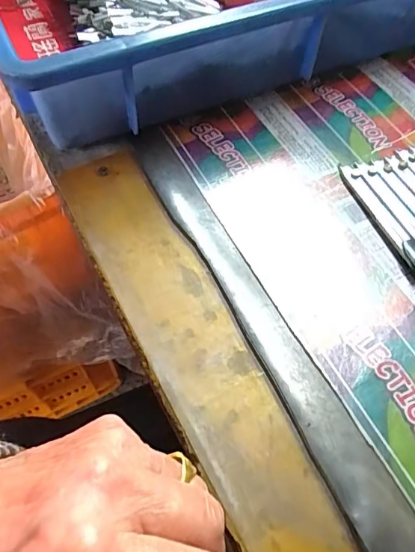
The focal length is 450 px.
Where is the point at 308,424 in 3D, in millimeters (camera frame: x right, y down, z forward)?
(50, 73, 225)

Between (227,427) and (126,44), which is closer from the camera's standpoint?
(227,427)

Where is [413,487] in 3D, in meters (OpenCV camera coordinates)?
(0.097, 0.099, 0.214)

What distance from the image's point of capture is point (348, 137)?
1.100ft

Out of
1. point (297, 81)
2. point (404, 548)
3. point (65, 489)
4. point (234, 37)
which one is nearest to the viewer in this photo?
point (65, 489)

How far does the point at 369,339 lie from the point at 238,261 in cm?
8.7

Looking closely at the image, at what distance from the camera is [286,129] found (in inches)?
13.22

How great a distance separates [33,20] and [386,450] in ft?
1.381

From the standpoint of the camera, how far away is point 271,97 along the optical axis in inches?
14.07

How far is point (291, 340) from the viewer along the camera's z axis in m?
0.250

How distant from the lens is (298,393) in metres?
0.232

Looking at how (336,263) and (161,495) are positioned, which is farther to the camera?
(336,263)

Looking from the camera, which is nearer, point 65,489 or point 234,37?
point 65,489

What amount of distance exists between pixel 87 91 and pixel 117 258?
0.105 metres

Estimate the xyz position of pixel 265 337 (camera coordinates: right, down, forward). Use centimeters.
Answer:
(3.2, 3.4, 24.9)

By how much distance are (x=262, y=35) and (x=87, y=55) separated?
4.90 inches

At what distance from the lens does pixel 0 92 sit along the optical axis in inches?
20.98

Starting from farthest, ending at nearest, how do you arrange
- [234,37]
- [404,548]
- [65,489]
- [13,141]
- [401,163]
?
[13,141], [401,163], [234,37], [404,548], [65,489]

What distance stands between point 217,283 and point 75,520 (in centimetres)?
15.5

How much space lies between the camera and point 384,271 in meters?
0.277

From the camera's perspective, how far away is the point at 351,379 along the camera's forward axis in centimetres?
24.1

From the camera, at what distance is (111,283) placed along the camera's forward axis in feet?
0.873

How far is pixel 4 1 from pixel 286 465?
436 millimetres
